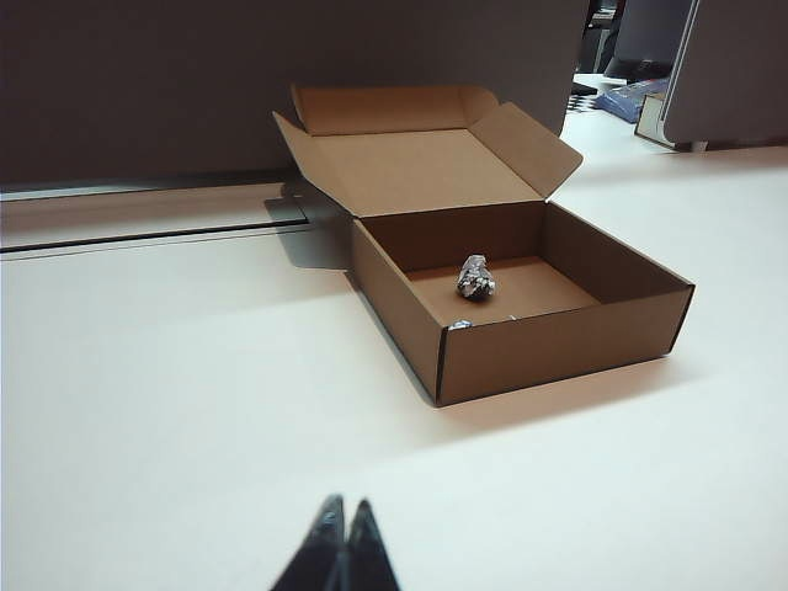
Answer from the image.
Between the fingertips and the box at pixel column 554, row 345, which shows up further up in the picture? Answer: In the picture, the box at pixel column 554, row 345 appears further up.
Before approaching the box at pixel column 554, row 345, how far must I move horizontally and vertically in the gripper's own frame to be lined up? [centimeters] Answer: It's 11.0 cm right and 13.7 cm down in the gripper's frame.
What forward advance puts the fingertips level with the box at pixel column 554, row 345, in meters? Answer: About 0.257 m.
